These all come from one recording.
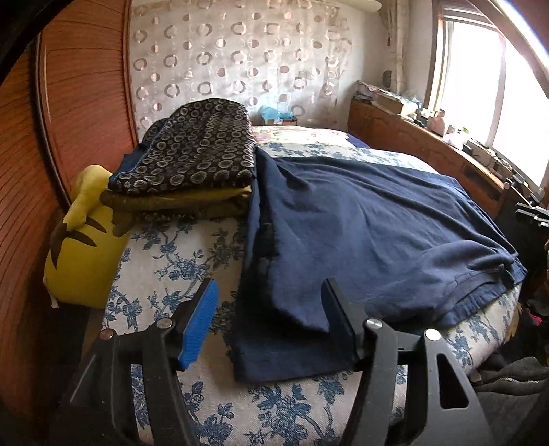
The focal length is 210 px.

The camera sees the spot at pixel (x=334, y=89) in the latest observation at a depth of 71 inches.
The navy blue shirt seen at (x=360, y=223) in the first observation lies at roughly 9 inches from the camera.
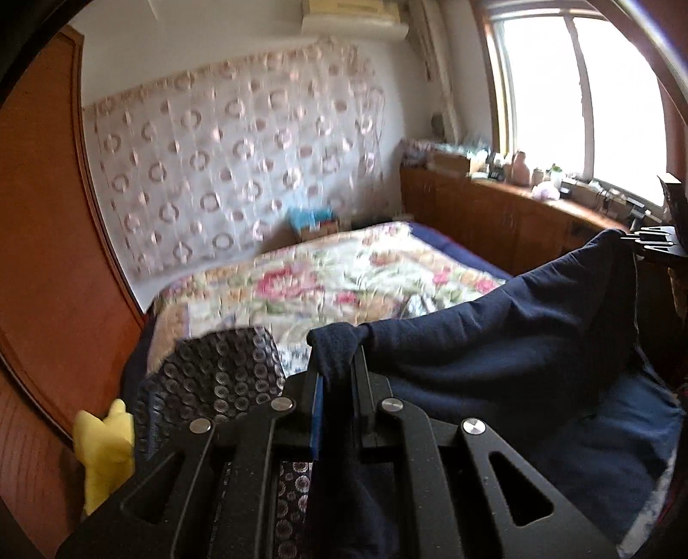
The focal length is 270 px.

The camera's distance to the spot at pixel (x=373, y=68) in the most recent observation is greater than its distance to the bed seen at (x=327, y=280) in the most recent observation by 19 inches.
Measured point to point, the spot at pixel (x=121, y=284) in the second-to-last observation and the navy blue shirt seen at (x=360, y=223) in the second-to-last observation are 10 inches apart.
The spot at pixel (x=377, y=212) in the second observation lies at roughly 85 inches from the camera.
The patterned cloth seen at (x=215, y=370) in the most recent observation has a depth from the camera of 11 inches.
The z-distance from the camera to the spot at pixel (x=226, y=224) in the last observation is 70 inches.
